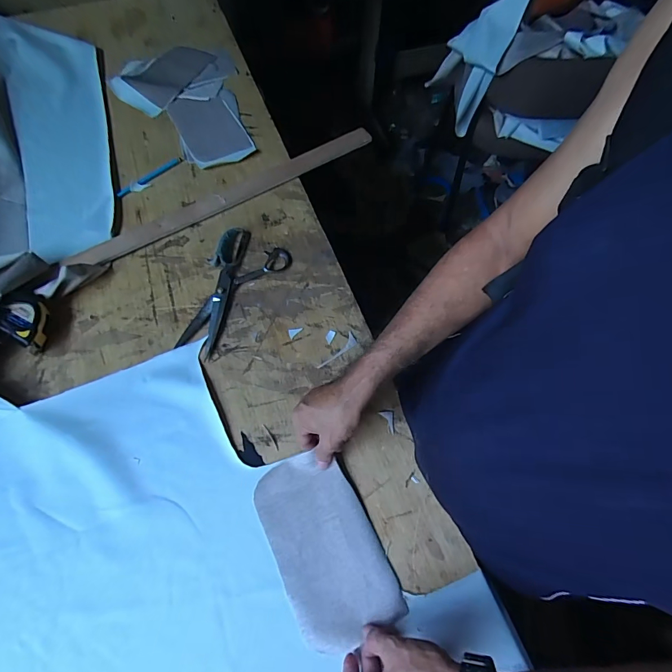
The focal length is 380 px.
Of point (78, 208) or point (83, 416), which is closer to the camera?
point (83, 416)

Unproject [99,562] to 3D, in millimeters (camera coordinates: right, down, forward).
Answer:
(-291, 279, 471)

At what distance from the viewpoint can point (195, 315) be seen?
61.3cm

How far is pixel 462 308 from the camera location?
417 mm

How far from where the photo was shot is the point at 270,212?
705 millimetres

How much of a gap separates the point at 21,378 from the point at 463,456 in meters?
0.622

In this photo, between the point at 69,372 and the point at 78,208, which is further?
the point at 78,208

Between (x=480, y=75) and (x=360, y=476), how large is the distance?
1.235m

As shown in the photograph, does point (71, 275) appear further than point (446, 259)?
Yes

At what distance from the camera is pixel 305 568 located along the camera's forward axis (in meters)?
0.470

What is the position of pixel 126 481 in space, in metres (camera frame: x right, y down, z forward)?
(-0.279, 0.194, 0.511)

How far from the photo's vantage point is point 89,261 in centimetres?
64.3

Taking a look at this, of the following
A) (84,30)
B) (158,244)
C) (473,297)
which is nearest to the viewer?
(473,297)

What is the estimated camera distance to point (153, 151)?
76.4cm

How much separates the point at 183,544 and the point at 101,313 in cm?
37.4

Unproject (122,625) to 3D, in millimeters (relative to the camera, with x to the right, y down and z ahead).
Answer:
(-248, 335, 444)

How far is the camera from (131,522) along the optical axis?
49.1 cm

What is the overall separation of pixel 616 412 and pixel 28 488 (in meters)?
0.651

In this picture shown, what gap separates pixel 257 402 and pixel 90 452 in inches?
9.06

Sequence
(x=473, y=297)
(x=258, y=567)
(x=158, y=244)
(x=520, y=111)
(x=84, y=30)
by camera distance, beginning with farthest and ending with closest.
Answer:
1. (x=520, y=111)
2. (x=84, y=30)
3. (x=158, y=244)
4. (x=258, y=567)
5. (x=473, y=297)

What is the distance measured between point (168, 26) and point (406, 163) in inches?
44.82

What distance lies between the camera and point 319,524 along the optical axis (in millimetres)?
490

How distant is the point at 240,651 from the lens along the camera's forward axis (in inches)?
17.11
